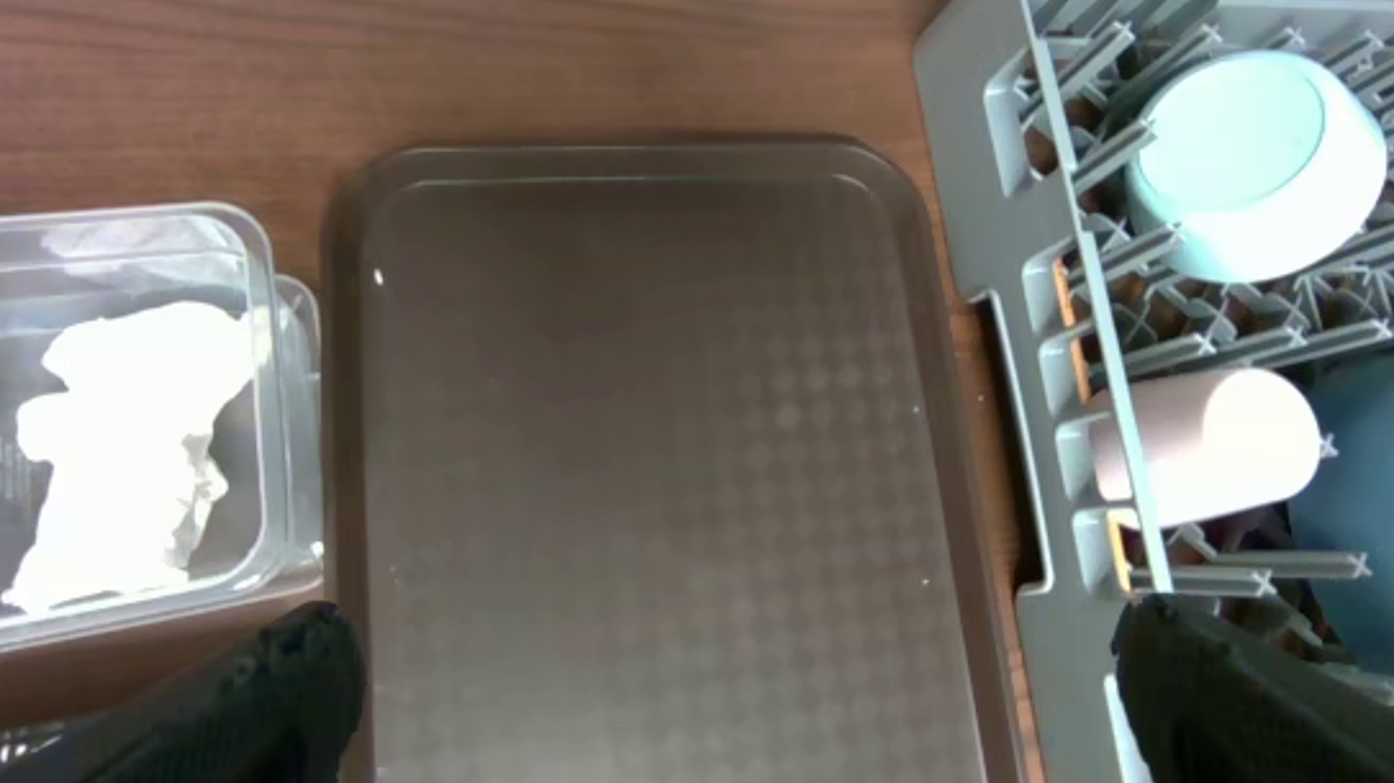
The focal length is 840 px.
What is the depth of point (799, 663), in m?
0.39
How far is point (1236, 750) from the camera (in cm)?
7.5
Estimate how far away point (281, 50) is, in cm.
40.6
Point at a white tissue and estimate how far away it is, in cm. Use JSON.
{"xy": [152, 368], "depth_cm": 32.8}
